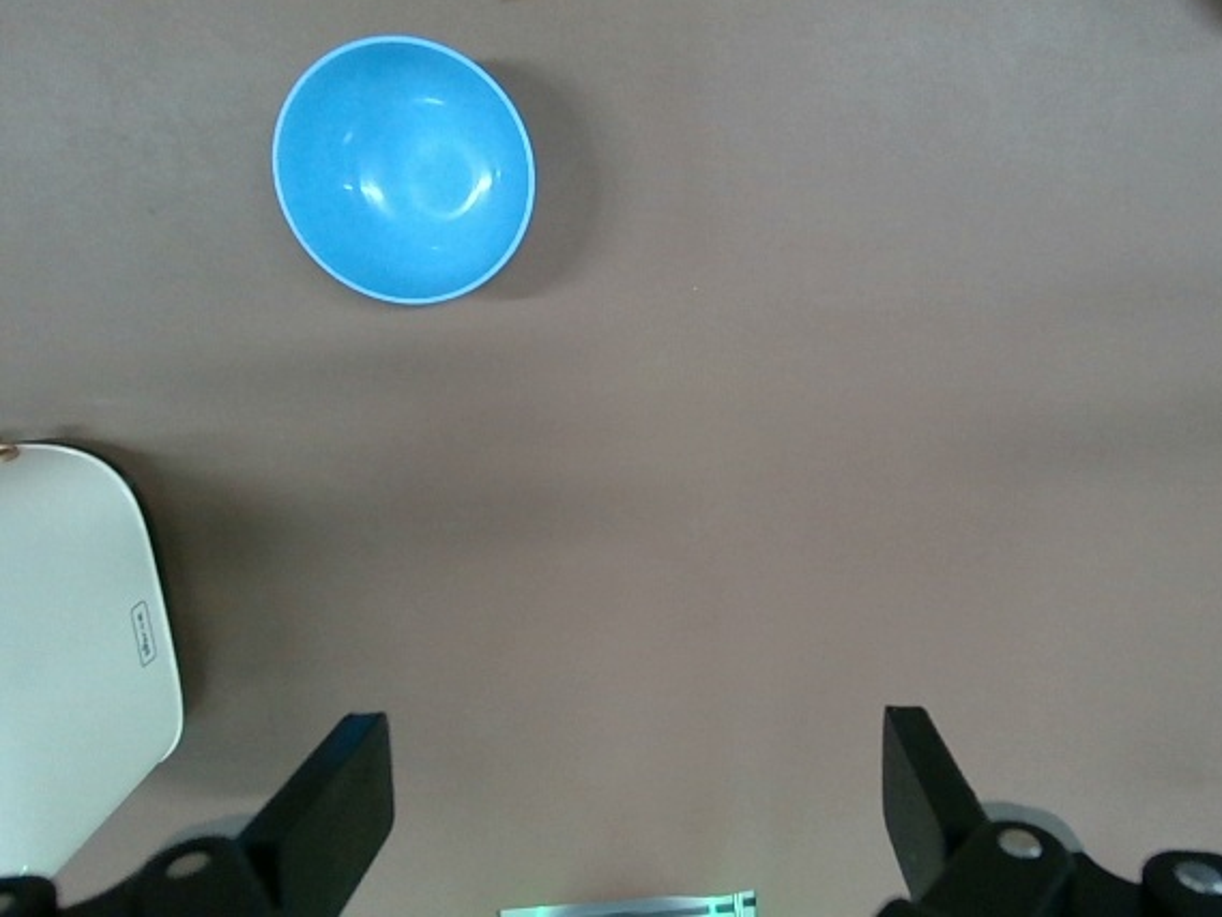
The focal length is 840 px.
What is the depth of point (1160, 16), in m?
0.471
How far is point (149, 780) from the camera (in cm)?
58.3
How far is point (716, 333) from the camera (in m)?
0.511
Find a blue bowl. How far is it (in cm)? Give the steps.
Location: (402, 155)
Edge pixels: (403, 37), (403, 303)
Size in the image = 303 − 37 = 266 px
True size ≈ 13.5 cm
Distance = focal length × true size ÷ size in the image = 840 × 13.5 ÷ 266 = 42.6 cm
